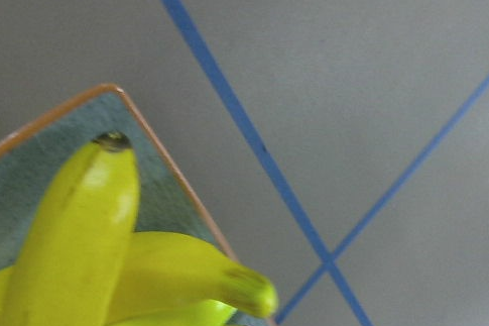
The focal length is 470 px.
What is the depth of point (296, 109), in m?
0.32
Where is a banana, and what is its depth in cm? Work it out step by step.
Position in the image: (67, 267)
Endpoints: (10, 279), (110, 299)
Span in pixels = √((110 − 10)² + (299 − 279)²) = 102 px
Physical span ≈ 3.5 cm
Depth = focal length × physical span / span in pixels = 470 × 3.5 / 102 = 16.1 cm
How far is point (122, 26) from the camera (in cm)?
25.3
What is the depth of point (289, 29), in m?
0.30
